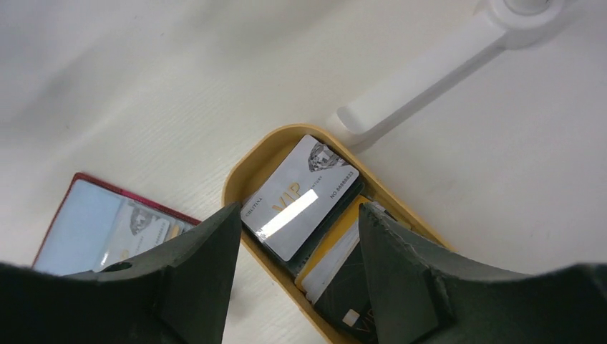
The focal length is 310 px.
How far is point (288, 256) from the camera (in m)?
0.224
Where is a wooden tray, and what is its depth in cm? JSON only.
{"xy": [251, 171], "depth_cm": 25.2}
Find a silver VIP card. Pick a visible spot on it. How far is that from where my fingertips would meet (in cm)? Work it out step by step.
Where the fingertips would meet: at (298, 208), depth ≈ 15.0 cm
Silver VIP card: at (285, 209), depth ≈ 23.4 cm
Forward = object depth - fingertip depth = 23.4 - 15.0 = 8.4 cm
Right of the fingertips ≈ -1.1 cm
Down from the fingertips ≈ 1.1 cm
Distance = sqrt(forward^2 + right^2 + down^2) = sqrt(8.4^2 + (-1.1)^2 + 1.1^2) = 8.5 cm
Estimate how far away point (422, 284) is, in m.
0.071
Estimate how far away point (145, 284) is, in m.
0.059
